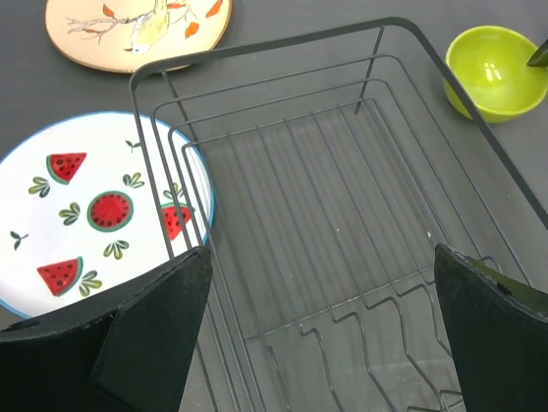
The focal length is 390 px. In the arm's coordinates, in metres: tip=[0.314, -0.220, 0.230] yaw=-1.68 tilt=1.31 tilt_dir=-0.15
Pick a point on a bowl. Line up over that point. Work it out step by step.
Bowl: at (488, 56)
Where the gripper would land: (290, 328)
Gap right in the image ≈ 0.212 m
Gap up in the image ≈ 0.295 m
Image right, in the arm's axes = (cos(yaw), sin(yaw)) = (cos(-1.68), sin(-1.68)) = (-0.109, -0.994)
Image up, in the arm's axes = (-sin(yaw), cos(yaw)) = (0.994, -0.109)
Move = gap right * image right + gap up * image up = 0.212 * (-0.109, -0.994) + 0.295 * (0.994, -0.109) = (0.270, -0.243) m
Goal = tip + move = (0.314, -0.220) + (0.270, -0.243) = (0.584, -0.463) m
Length of the move = sqrt(0.270^2 + (-0.243)^2) = 0.363 m
Already lined up (within 0.02 m)? 0.363 >= 0.02, so no
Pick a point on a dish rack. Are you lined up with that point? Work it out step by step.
Dish rack: at (345, 165)
Where the gripper would land: (290, 328)
Gap right in the image ≈ 0.051 m
Gap up in the image ≈ 0.167 m
Image right, in the arm's axes = (cos(yaw), sin(yaw)) = (cos(-1.68), sin(-1.68)) = (-0.109, -0.994)
Image up, in the arm's axes = (-sin(yaw), cos(yaw)) = (0.994, -0.109)
Move = gap right * image right + gap up * image up = 0.051 * (-0.109, -0.994) + 0.167 * (0.994, -0.109) = (0.160, -0.069) m
Goal = tip + move = (0.314, -0.220) + (0.160, -0.069) = (0.474, -0.289) m
Length of the move = sqrt(0.160^2 + (-0.069)^2) = 0.174 m
Lined up (within 0.02 m)? 0.174 >= 0.02, so no
